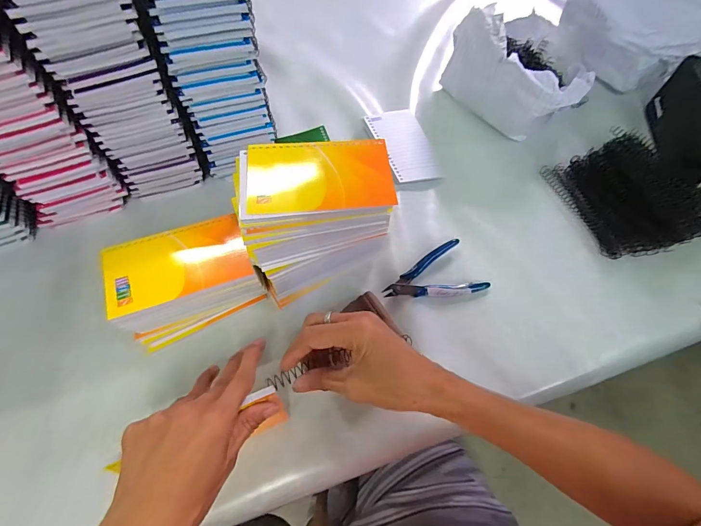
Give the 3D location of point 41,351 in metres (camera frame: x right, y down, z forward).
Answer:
(-0.340, 0.098, 0.406)

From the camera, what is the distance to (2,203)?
40.9cm

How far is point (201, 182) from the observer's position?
0.50 metres

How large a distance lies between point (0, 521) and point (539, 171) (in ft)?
2.39

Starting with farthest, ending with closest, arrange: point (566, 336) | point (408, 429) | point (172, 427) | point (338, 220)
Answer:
point (566, 336) > point (408, 429) > point (338, 220) > point (172, 427)

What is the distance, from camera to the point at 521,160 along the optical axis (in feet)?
1.81

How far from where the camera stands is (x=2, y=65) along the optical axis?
0.31 metres

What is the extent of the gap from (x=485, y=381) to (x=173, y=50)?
1.487ft

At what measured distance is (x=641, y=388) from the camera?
44.09 inches

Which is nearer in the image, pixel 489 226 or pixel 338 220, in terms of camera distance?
pixel 338 220

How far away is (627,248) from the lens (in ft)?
1.52

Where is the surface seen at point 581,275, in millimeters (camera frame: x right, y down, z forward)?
(288, 15, 460)

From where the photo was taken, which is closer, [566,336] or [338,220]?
[338,220]

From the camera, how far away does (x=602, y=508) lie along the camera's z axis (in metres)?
0.27

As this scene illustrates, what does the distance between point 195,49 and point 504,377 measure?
0.46 meters

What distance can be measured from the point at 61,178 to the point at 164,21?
0.21m

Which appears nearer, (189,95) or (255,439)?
(255,439)

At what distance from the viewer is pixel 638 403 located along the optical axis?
1127 millimetres

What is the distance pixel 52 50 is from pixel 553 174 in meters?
0.59

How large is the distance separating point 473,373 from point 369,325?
16.8 centimetres

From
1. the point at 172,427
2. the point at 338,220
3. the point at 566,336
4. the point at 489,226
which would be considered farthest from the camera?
the point at 489,226

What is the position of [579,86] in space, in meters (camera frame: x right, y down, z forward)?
(0.303, -0.232, 0.487)

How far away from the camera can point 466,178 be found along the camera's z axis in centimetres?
54.7
